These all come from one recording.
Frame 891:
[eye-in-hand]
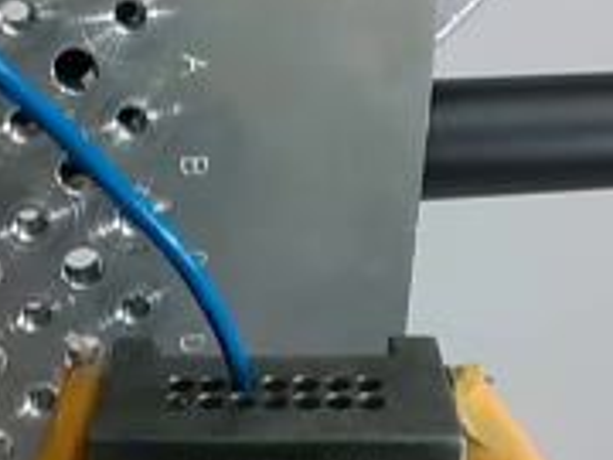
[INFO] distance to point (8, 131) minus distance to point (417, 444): 0.082 m
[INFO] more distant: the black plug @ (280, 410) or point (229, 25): point (229, 25)
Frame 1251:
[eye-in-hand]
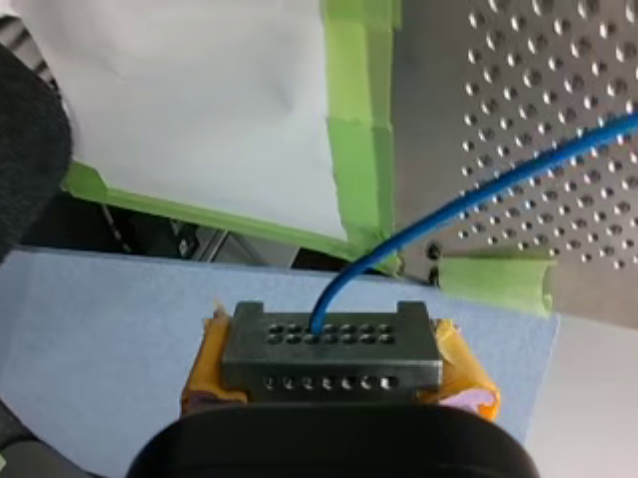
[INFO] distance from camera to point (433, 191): 0.401 m
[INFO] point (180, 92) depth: 0.432 m
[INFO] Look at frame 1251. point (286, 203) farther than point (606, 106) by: 0.166 m
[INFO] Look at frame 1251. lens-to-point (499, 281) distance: 0.430 m
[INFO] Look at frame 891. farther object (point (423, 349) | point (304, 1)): point (304, 1)
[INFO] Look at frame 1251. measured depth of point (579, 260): 0.399 m
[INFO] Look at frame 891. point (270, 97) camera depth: 0.201 m
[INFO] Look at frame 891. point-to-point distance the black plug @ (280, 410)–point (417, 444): 0.015 m
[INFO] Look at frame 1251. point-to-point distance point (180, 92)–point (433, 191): 0.192 m
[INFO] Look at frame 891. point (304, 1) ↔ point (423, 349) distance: 0.093 m
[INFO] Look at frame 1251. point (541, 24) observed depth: 0.290 m
